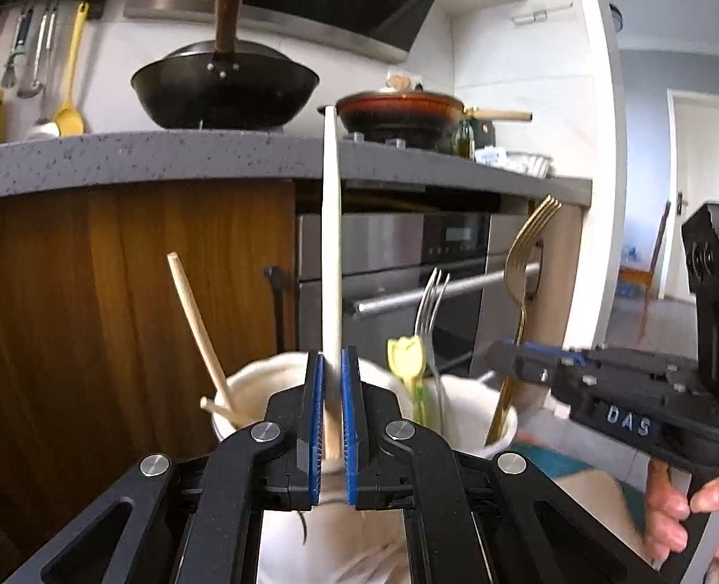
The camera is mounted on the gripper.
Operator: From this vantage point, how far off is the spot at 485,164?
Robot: Looks like 53 centimeters.
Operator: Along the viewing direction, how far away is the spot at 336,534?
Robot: The depth is 12 centimeters.
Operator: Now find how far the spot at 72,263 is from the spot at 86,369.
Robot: They're about 11 centimeters apart.
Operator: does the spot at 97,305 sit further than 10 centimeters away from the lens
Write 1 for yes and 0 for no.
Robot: 1
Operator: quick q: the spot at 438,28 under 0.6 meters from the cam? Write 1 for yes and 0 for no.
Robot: 0
